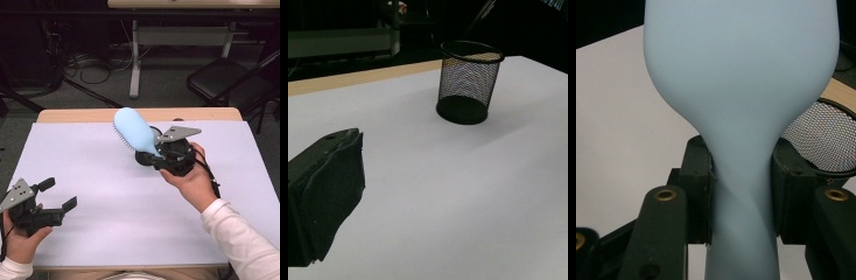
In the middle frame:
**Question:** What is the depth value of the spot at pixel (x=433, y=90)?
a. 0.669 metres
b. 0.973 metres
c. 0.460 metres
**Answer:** c

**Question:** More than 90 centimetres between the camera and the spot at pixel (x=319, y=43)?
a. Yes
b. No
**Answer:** a

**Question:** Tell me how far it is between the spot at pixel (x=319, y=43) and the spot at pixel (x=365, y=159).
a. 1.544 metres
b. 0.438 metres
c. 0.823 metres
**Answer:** a

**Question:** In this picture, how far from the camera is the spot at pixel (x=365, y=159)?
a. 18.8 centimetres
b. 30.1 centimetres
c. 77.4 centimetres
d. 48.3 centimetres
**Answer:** b

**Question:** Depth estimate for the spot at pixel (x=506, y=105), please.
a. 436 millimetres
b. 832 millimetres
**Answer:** a

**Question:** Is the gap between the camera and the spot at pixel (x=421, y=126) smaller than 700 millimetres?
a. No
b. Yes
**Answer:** b

